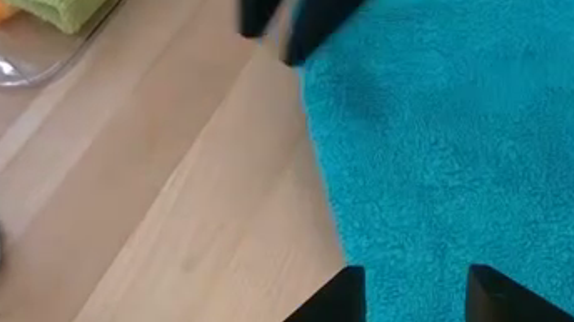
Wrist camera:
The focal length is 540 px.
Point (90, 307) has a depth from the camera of 22.9 cm.
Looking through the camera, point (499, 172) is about 21.8 cm away.
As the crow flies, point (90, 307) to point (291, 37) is 13.7 cm.
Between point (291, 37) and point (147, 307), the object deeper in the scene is point (147, 307).
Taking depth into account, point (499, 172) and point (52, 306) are 19.4 cm apart.
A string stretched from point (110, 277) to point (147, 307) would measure 2.3 cm.
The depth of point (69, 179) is 26.7 cm.
